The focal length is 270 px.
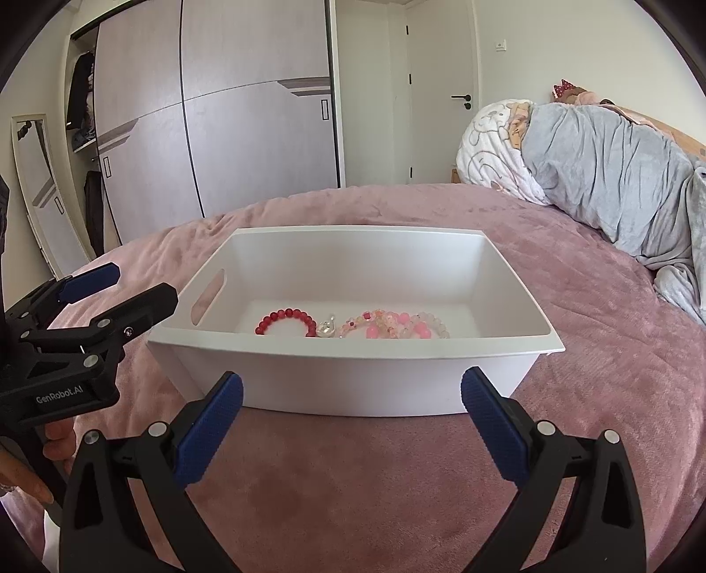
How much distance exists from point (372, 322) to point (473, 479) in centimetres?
19.8

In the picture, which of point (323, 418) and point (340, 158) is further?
point (340, 158)

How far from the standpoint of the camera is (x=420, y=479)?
0.505 feet

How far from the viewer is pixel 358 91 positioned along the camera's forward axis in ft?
5.980

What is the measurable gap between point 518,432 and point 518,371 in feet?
0.402

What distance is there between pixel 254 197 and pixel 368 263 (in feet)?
4.921

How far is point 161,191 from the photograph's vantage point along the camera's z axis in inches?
50.58

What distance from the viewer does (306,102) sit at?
1.338 meters

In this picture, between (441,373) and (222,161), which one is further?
(222,161)

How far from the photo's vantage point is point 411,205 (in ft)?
1.902

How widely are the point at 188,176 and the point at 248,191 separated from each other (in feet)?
1.329

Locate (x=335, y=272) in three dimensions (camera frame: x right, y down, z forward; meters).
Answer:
(-0.020, -0.024, 0.308)

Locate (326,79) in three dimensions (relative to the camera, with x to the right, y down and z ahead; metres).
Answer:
(-0.161, -1.327, 1.291)

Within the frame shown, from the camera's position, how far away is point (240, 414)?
202 mm

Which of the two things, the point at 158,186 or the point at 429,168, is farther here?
the point at 429,168

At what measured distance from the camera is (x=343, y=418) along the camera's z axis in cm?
20.3

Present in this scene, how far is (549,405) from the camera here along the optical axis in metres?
0.186
